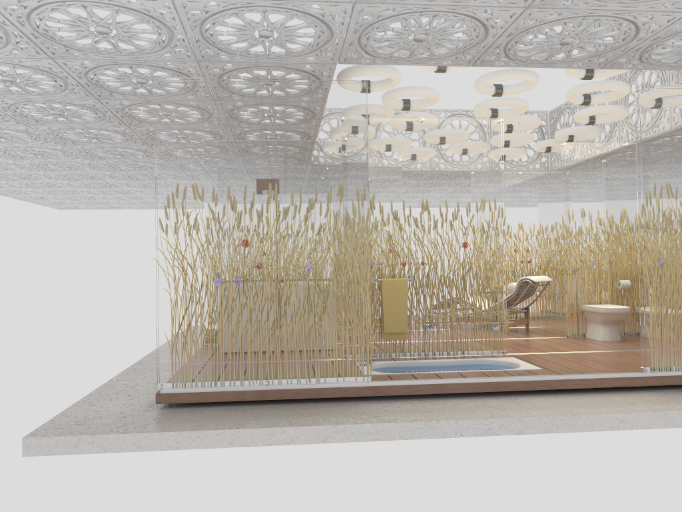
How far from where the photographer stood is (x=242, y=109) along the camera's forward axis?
197 inches

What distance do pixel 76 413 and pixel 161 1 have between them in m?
3.26

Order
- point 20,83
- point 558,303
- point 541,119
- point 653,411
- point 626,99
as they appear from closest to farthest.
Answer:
point 653,411, point 20,83, point 626,99, point 558,303, point 541,119

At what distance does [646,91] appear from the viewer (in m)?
5.37

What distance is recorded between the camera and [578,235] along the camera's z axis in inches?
311

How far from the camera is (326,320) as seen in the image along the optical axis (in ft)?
16.6

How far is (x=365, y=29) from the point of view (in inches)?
176

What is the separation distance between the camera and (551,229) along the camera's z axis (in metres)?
10.5

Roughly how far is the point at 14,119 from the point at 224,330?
4.19 metres

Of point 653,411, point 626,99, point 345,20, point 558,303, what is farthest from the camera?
point 558,303

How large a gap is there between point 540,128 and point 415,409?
8.69m

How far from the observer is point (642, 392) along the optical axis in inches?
209

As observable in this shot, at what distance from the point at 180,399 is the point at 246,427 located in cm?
89

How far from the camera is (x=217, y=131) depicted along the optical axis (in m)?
4.98

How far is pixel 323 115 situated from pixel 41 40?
2275mm

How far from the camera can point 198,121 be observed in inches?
196

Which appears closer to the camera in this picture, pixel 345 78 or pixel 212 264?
pixel 212 264

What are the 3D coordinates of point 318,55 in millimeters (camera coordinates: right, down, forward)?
(-189, -1698, 4993)

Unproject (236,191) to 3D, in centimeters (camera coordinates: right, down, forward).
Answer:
(-88, -55, 499)

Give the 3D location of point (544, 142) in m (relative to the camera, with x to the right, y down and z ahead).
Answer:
(3.51, -1.96, 10.18)

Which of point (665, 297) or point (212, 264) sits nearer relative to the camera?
point (212, 264)

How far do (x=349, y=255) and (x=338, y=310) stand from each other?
1.59ft
